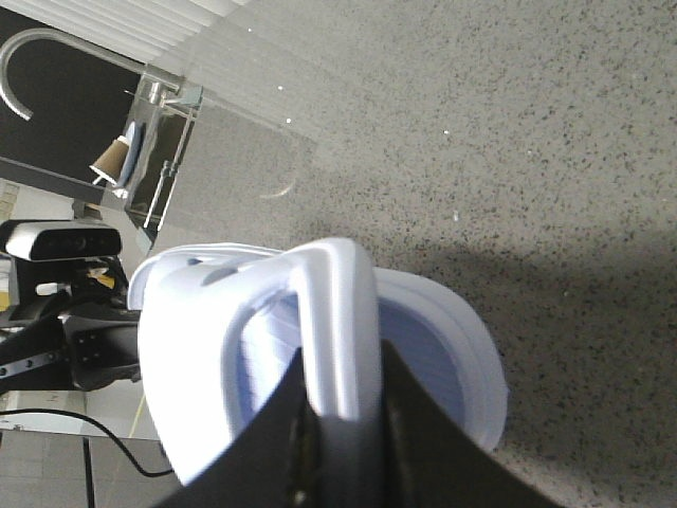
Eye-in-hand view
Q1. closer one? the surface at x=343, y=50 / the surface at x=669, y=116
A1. the surface at x=669, y=116

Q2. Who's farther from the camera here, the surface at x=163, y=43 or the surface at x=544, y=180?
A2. the surface at x=163, y=43

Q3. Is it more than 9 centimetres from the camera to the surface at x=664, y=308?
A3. yes

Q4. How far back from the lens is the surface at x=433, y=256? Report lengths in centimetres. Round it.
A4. ~35 centimetres

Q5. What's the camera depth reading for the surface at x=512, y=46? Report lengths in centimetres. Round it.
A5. ~34 centimetres

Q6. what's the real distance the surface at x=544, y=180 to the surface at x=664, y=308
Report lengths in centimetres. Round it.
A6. ~10 centimetres

